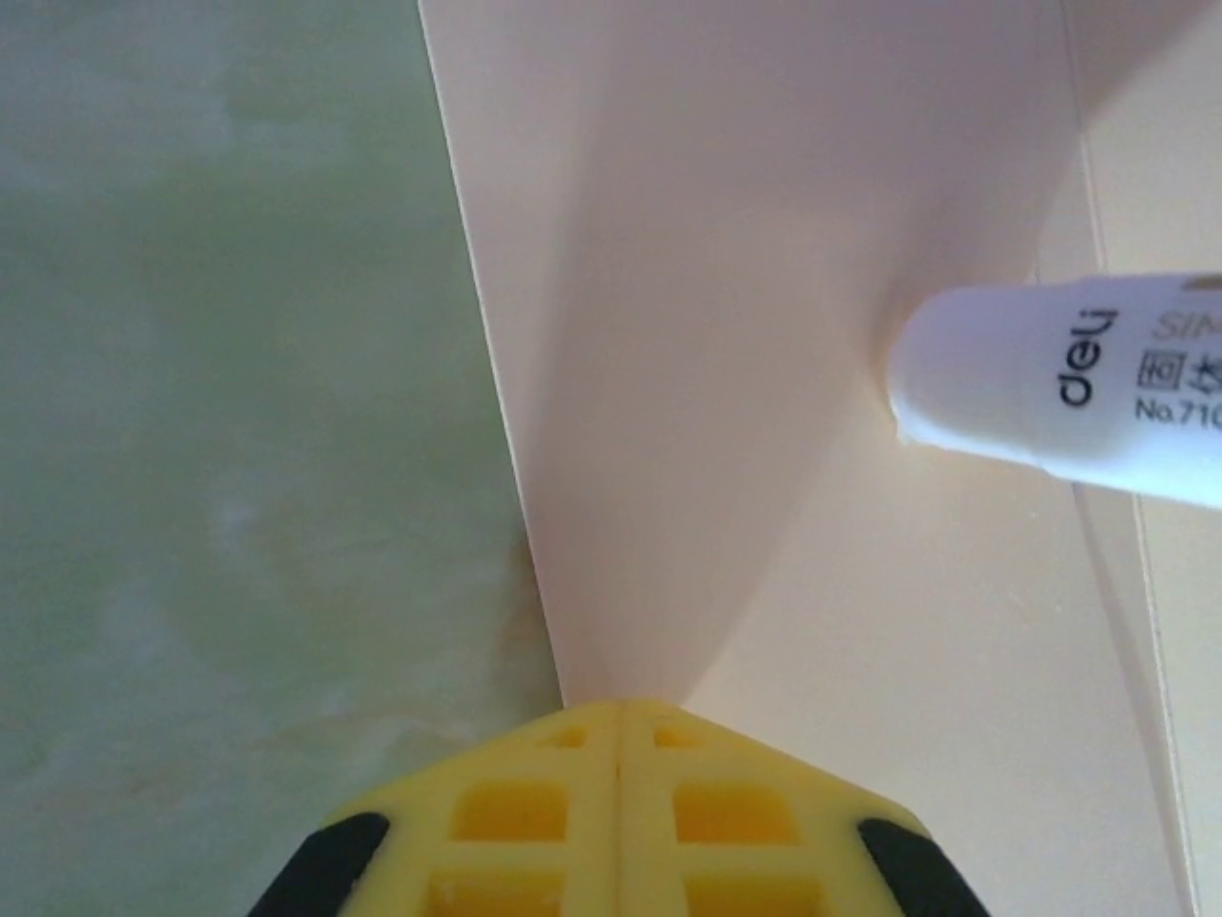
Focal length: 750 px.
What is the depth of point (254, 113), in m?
0.080
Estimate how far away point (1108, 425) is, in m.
0.080
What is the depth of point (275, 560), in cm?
8.1
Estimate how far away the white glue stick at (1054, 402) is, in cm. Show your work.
Real span ≈ 2.2 cm
Opposite edges: (1054, 287), (1054, 474)
Apparent span = 474 - 287 = 187 px
Distance from the camera = focal length * real span / apparent span = 750 * 2.2 / 187 = 8.8 cm
